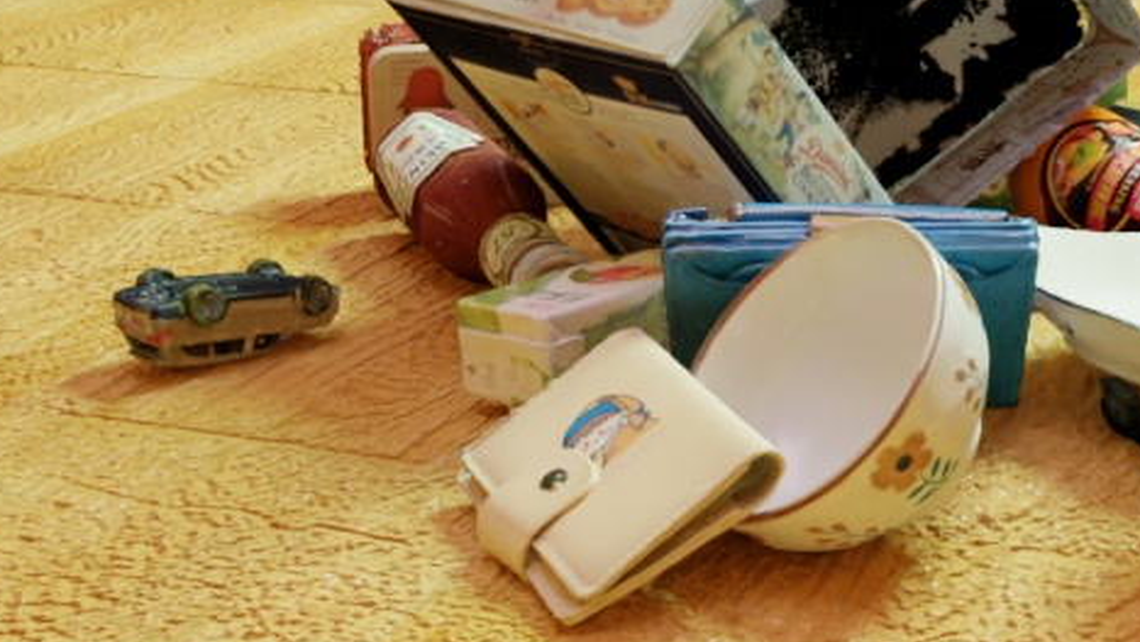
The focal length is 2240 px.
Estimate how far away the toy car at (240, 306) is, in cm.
89.5
